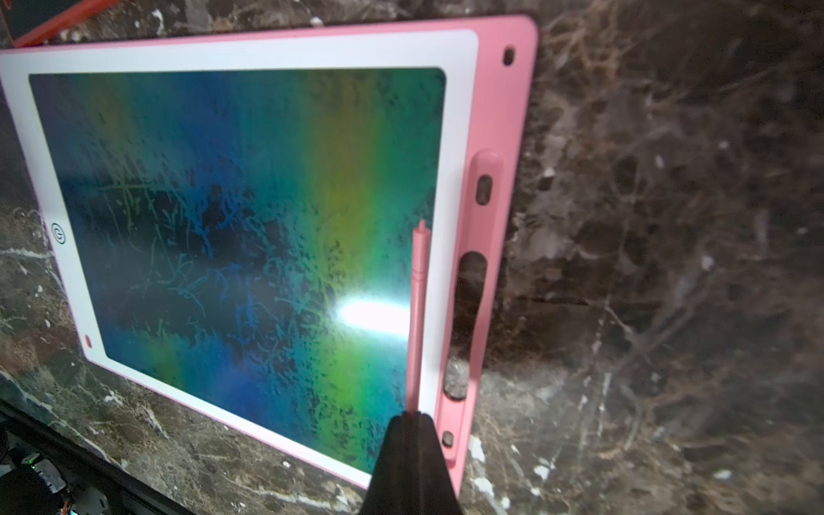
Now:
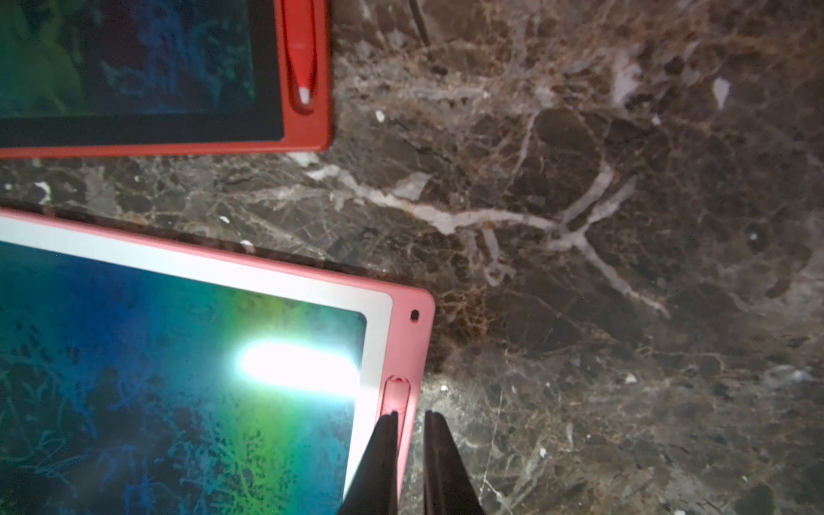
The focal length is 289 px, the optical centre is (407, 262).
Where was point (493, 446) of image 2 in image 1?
[621, 255]
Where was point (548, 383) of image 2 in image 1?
[725, 141]
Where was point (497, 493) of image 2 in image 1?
[626, 328]
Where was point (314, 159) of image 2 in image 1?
out of view
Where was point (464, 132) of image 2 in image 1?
out of view
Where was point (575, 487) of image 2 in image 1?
[766, 321]
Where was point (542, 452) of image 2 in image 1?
[706, 262]
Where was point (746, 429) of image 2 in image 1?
out of view
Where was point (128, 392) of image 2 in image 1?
[229, 207]
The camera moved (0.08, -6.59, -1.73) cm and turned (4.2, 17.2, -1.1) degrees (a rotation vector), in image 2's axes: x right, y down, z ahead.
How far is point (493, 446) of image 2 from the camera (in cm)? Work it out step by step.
In image 1: (621, 255)
Lens distortion: small, but non-square pixels can throw off triangulation
Depth ≈ 12.1 cm
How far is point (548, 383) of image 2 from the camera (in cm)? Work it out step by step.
In image 1: (725, 141)
Lens distortion: small, but non-square pixels can throw off triangulation
Depth ≈ 11.5 cm
